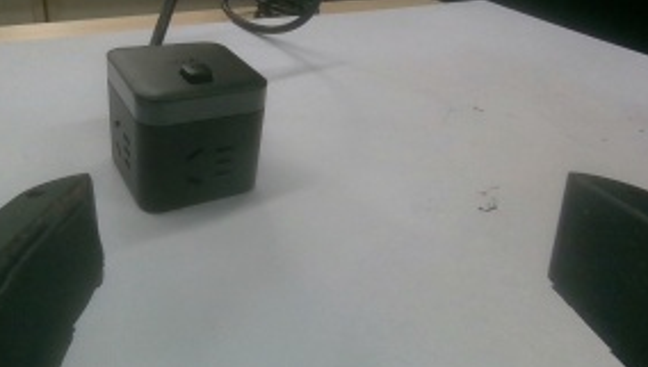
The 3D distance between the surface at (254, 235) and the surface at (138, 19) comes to 36.0cm.
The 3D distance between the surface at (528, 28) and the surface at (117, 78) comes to 52.7cm.
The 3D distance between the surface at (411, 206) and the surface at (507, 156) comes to 9.9cm.
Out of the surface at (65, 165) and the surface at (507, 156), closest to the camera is the surface at (65, 165).
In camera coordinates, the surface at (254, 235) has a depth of 21.8cm.
